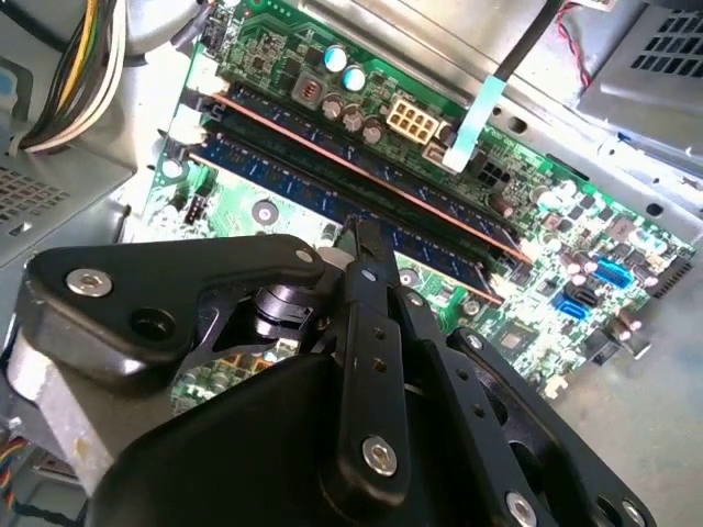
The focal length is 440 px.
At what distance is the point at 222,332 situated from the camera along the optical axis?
101 mm

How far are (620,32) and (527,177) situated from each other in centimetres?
6.7

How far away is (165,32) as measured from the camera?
17.0 cm

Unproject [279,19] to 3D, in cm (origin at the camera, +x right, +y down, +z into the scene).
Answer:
(-2.6, -9.1, 16.1)

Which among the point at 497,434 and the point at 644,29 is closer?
the point at 497,434

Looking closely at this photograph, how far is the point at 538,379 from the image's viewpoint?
25.0cm

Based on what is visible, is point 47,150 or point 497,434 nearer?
point 497,434

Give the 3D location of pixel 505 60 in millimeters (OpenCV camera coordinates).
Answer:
(58, -75, 160)

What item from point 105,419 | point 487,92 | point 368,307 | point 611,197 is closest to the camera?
point 105,419

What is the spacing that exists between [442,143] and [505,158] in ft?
0.107

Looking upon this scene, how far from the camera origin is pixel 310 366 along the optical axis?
83 millimetres

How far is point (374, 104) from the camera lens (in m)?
0.172

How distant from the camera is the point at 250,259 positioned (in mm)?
95

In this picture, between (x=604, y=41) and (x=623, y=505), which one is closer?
(x=623, y=505)

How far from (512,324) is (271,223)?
0.136 m

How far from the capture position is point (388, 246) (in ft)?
0.480

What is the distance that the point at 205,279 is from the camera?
84mm

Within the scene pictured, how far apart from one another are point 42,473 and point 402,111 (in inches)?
9.38

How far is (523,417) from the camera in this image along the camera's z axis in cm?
9.8

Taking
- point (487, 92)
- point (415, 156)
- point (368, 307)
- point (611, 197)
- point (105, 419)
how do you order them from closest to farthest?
point (105, 419) → point (368, 307) → point (487, 92) → point (415, 156) → point (611, 197)

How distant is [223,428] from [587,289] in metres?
0.206

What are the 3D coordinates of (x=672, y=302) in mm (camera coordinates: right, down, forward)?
(160, 20, 213)

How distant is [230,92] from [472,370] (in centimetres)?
12.4
